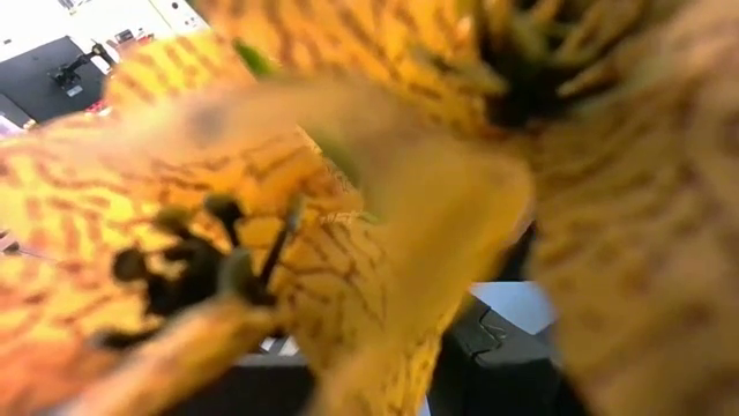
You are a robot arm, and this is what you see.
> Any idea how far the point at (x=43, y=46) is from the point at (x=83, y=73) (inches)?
9.2 inches
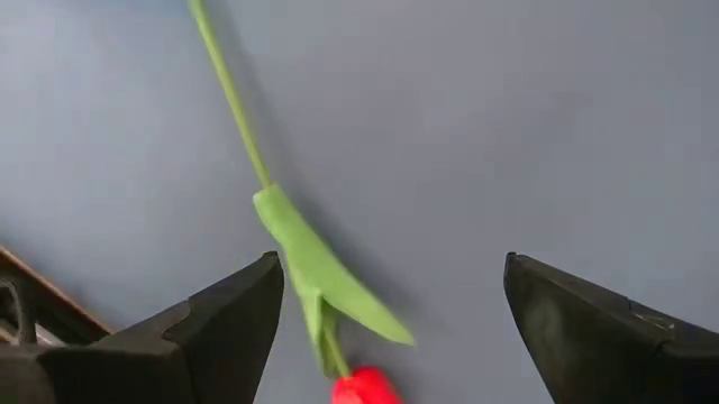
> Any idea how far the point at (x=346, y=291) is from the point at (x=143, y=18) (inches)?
6.5 inches
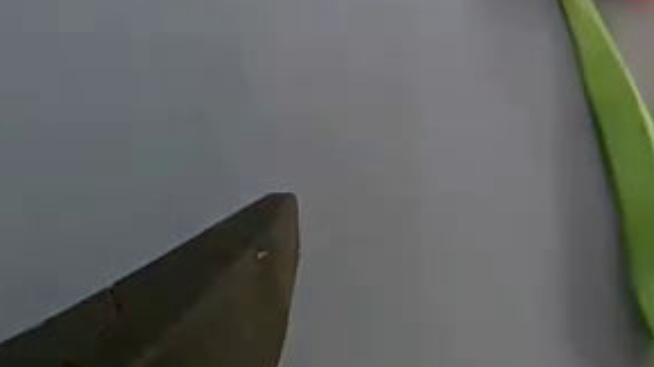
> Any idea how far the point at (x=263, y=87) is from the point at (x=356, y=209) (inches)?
1.2 inches
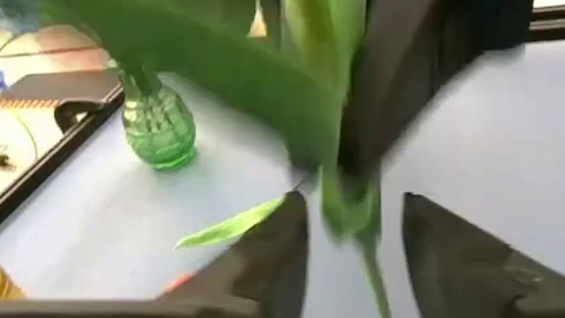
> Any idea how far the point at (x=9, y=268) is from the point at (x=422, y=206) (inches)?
18.0 inches
